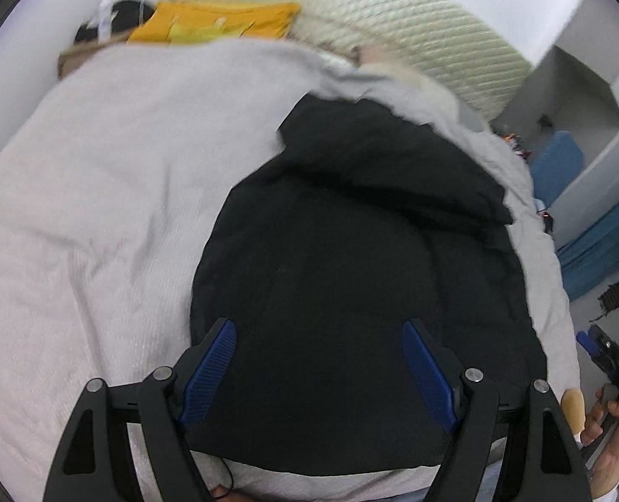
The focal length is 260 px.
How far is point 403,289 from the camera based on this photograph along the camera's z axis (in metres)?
0.267

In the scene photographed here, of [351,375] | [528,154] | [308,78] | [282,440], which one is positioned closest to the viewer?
[282,440]

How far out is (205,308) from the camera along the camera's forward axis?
0.217 m

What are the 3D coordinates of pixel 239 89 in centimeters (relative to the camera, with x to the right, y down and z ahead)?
(-14.5, -33.1, 44.5)

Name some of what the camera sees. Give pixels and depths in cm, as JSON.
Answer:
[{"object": "bed", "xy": [108, 177], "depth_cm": 28.8}]

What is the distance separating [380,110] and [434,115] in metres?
0.426

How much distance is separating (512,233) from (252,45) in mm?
839

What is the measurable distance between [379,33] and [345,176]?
94.5cm

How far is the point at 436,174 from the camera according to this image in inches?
13.22

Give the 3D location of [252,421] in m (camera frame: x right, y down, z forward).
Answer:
(-0.048, 0.140, 0.177)

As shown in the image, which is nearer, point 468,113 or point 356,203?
point 356,203

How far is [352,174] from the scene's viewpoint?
326 millimetres

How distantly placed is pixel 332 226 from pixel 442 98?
2.717 feet

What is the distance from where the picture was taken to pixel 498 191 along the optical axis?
1.299ft

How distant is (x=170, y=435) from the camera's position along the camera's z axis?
4.8cm

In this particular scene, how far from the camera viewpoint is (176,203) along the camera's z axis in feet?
0.963

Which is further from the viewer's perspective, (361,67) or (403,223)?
(361,67)

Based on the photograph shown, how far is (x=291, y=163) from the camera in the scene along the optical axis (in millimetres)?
317
